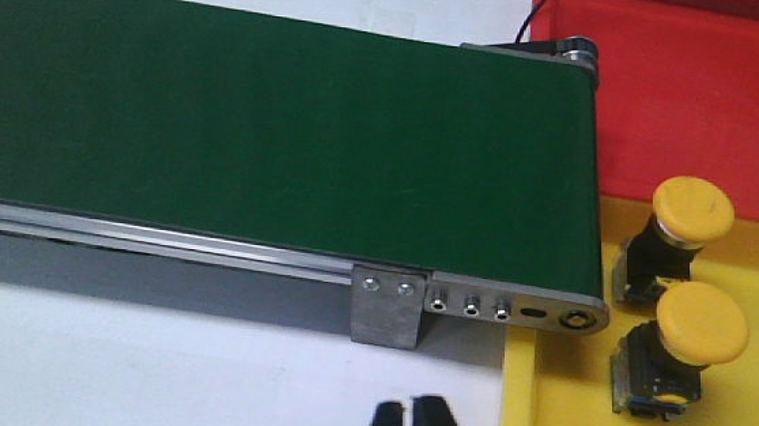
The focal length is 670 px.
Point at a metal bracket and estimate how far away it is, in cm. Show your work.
Position in the image: (388, 297)
Edges: (352, 302), (421, 311)
Size in the image = √((421 - 352)² + (311 - 302)²) = 70 px
Actual size ≈ 3.2 cm
Depth = focal length × actual size / size in the image = 670 × 3.2 / 70 = 30.6 cm
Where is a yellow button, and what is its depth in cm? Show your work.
Position in the image: (693, 208)
Edges: (665, 181), (719, 235)
Size in the image = √((719 - 665)² + (235 - 181)²) = 76 px
Actual size ≈ 3.6 cm
Depth = focal length × actual size / size in the image = 670 × 3.6 / 76 = 31.7 cm
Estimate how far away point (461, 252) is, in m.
0.29
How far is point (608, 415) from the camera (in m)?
0.33
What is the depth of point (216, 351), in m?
0.33
